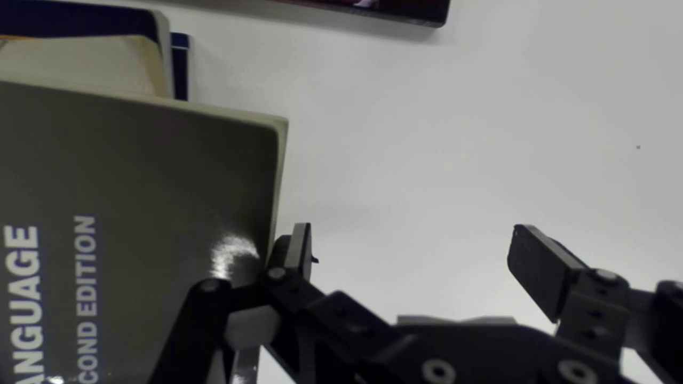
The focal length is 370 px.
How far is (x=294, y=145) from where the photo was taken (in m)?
0.228

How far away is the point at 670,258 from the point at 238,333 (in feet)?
1.190

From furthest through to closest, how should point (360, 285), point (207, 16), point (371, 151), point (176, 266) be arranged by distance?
point (360, 285), point (371, 151), point (207, 16), point (176, 266)

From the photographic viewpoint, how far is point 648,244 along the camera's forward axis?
294 millimetres

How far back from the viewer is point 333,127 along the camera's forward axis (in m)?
0.229

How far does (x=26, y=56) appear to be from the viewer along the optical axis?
0.125 metres

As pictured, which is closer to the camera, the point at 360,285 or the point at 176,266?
the point at 176,266

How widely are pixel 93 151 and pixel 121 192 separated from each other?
0.014 meters

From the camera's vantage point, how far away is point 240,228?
0.401 feet

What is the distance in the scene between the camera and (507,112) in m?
0.245

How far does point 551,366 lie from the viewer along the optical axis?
0.072 m

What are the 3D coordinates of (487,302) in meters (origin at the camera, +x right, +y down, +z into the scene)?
(0.117, 0.086, 0.283)

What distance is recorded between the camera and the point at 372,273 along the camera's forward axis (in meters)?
0.260

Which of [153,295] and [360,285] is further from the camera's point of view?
[360,285]

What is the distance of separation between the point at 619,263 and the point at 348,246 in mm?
225

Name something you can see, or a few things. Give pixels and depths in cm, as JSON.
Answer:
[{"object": "glossy dark book", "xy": [143, 192], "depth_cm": 11.4}]

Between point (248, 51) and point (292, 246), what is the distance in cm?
13.0

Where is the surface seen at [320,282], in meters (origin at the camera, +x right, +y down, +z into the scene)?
(-0.011, 0.064, 0.255)
